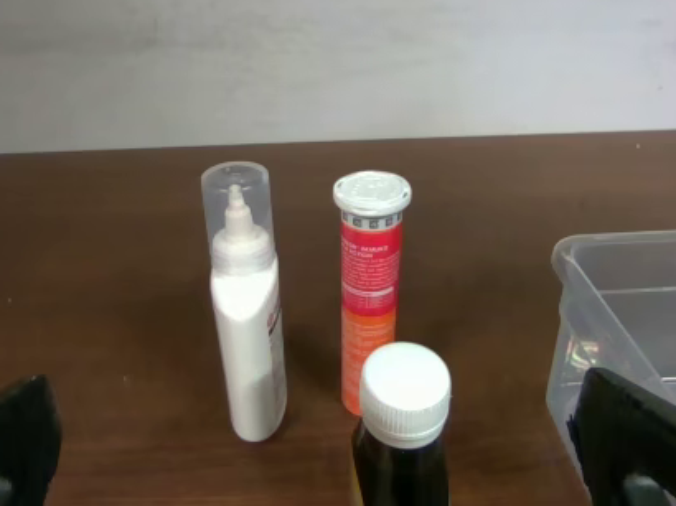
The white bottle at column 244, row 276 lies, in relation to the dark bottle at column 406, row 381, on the left side of it in the image.
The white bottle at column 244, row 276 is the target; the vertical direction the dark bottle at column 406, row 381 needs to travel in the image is up.
